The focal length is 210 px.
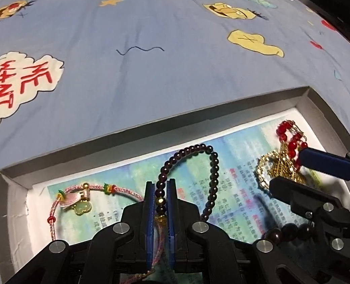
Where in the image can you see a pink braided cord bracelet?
(81, 195)

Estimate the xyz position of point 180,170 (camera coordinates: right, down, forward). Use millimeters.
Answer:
(4, 21, 154)

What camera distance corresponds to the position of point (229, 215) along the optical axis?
14.0 centimetres

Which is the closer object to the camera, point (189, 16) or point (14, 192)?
point (14, 192)

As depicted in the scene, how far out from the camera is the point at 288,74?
0.252 m

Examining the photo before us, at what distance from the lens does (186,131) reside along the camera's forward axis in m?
0.155

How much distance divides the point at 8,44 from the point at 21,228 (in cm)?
27.4

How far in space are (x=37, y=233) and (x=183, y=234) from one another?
106 mm

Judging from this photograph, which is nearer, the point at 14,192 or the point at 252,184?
the point at 14,192

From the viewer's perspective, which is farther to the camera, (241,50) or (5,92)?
(241,50)

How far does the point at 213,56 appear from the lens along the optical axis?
24.3 cm

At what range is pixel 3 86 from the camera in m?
0.166

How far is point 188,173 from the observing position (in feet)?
0.502

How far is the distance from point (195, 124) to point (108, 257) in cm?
11.4

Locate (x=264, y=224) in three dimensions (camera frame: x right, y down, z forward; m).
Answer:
(0.068, 0.062, 0.138)

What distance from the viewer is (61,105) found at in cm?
17.0

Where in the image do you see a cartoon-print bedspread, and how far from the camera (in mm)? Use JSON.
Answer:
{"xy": [127, 25], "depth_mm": 263}

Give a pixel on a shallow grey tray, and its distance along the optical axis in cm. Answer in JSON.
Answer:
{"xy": [3, 217], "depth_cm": 9.1}

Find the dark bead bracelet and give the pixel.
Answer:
(212, 170)

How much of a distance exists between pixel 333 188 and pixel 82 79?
28.0 centimetres

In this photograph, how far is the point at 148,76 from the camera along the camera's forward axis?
205 mm
